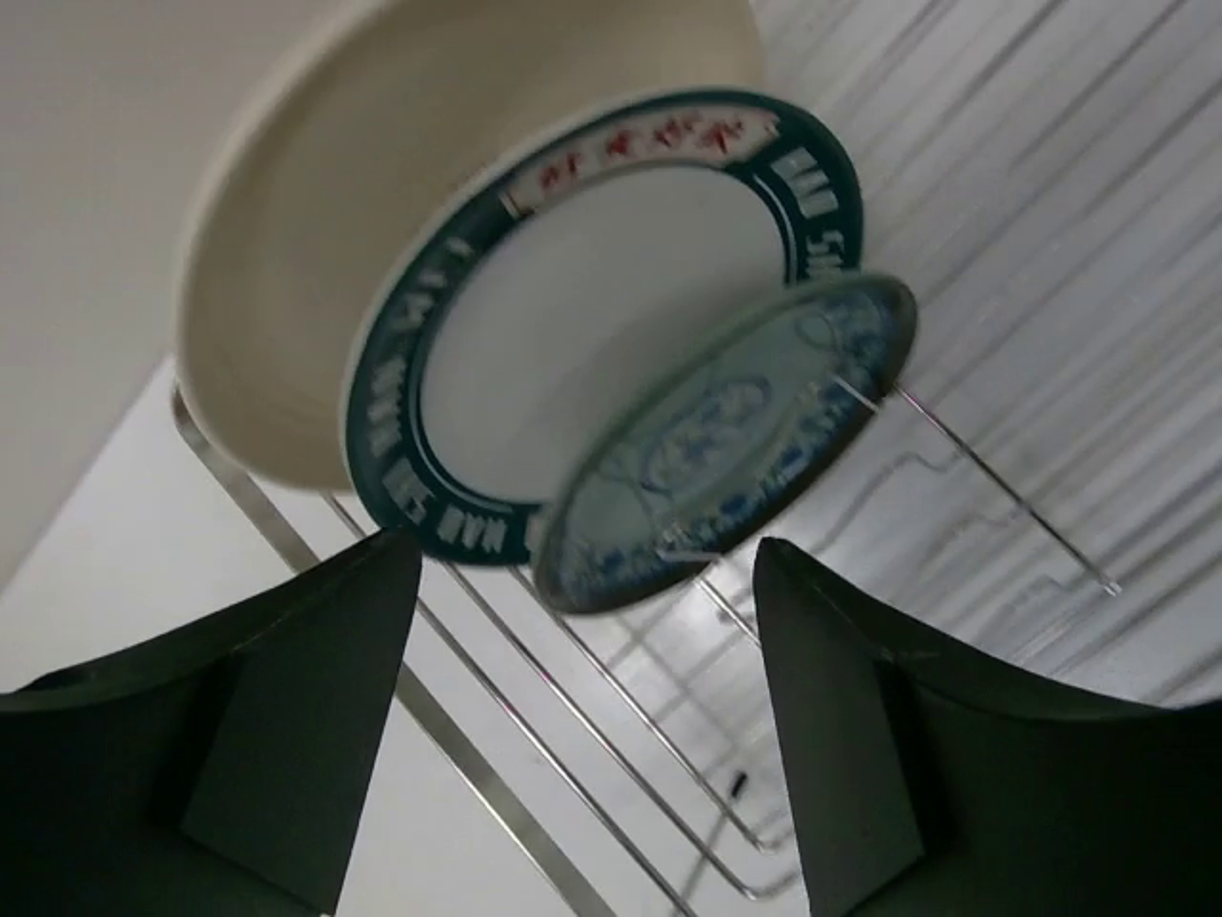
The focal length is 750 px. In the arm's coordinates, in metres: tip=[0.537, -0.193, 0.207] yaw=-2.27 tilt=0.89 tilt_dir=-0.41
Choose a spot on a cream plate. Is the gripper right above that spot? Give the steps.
Cream plate: at (363, 211)
Going straight down, the gripper lands at: (706, 501)
Error right in the picture: about -0.079 m
Error up in the picture: about 0.084 m
Picture right, in the arm's axes = (cos(yaw), sin(yaw)) = (cos(-2.27), sin(-2.27)) = (-0.644, -0.765)
Picture up, in the arm's axes = (-sin(yaw), cos(yaw)) = (0.765, -0.644)
Move = error right * picture right + error up * picture up = -0.079 * (-0.644, -0.765) + 0.084 * (0.765, -0.644) = (0.115, 0.006) m
New position = tip + move = (0.537, -0.193) + (0.115, 0.006) = (0.652, -0.187) m
Length of the move = sqrt(0.115^2 + 0.006^2) = 0.115 m
Lined up (within 0.02 m)? 0.115 >= 0.02, so no
